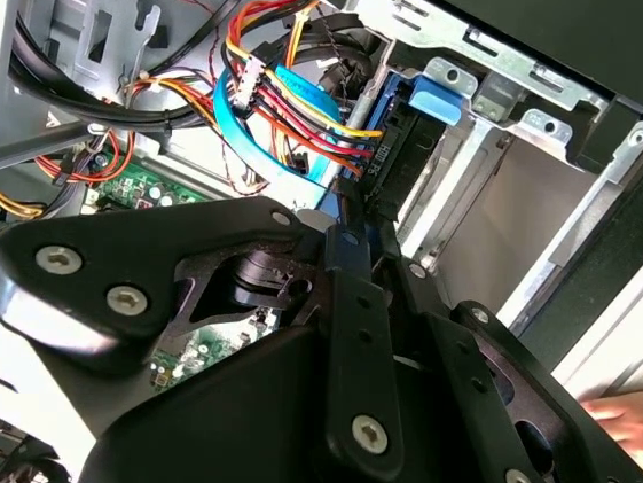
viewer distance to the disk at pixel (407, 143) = 16 centimetres
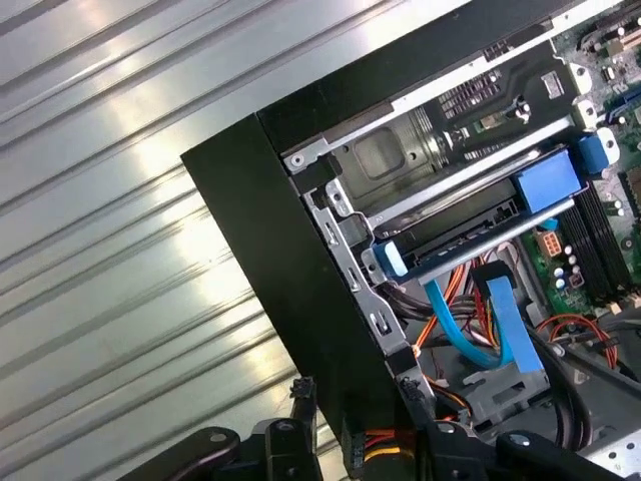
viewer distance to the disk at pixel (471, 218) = 19 centimetres
